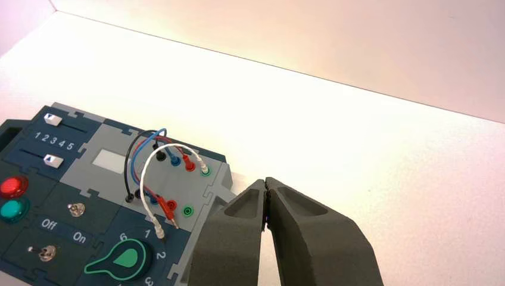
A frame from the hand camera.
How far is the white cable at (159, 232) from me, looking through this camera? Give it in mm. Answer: 288 mm
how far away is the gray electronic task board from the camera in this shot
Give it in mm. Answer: 315 mm
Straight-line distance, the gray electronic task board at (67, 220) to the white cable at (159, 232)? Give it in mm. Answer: 129 mm
